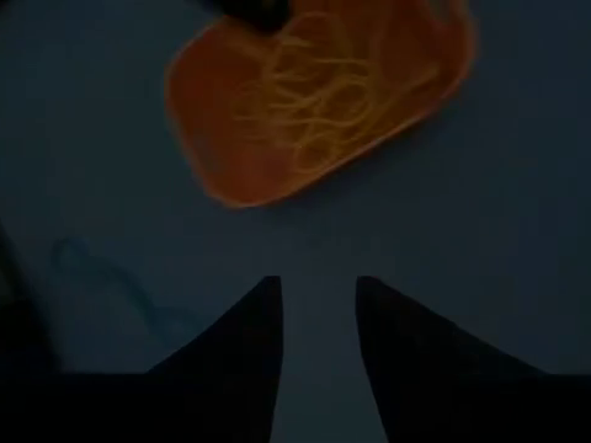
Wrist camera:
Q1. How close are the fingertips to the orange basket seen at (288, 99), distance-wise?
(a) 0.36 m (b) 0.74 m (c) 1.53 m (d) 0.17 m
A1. (d)

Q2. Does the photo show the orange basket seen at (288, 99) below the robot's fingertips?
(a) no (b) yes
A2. (a)

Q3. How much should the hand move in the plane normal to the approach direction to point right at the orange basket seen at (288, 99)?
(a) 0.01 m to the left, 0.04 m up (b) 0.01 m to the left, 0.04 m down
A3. (a)

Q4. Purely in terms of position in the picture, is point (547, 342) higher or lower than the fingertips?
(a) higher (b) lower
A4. (b)

